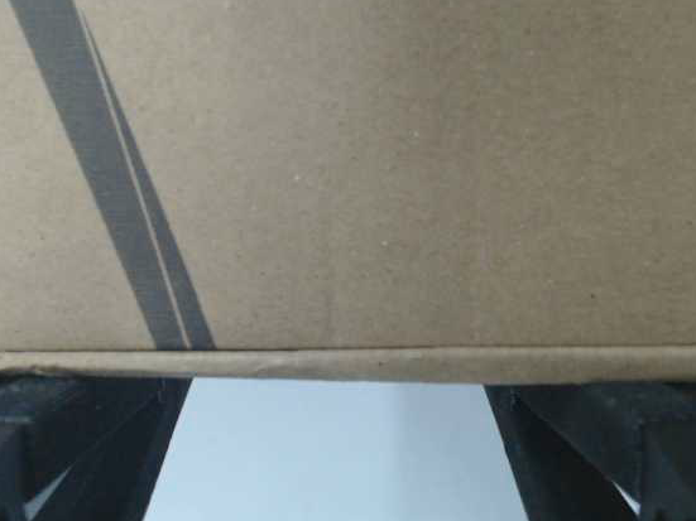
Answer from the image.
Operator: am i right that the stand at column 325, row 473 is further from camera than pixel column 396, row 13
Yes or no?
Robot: Yes.
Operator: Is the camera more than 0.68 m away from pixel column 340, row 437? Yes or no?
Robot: No.
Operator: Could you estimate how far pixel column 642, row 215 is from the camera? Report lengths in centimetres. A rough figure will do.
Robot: Looks like 10 cm.
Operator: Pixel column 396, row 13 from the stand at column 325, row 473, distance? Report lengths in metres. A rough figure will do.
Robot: Around 0.22 m.
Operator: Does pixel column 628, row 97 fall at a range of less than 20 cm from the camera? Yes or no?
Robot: Yes.
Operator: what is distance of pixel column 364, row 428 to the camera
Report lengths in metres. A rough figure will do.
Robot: Roughly 0.29 m from the viewpoint.
